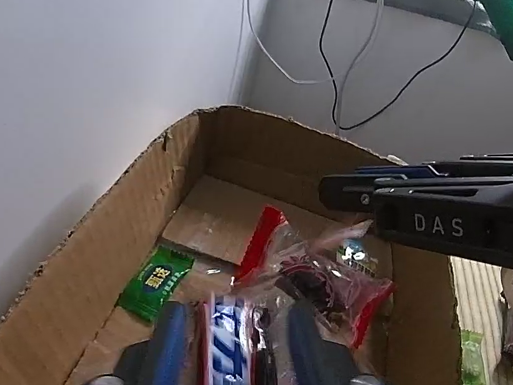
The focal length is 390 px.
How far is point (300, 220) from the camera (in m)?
0.28
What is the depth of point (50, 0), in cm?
13.5
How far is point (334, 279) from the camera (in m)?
0.19
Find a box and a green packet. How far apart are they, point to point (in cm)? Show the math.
Box: pixel (200, 185), depth ~ 28.0 cm
Green packet: pixel (162, 273), depth ~ 21.3 cm
Gap in the image plane ~ 5.6 cm
Depth gap = 28.0 - 21.3 = 6.7 cm
Distance = sqrt(gap in the image plane**2 + depth gap**2) = sqrt(5.6**2 + 6.7**2) = 8.7 cm
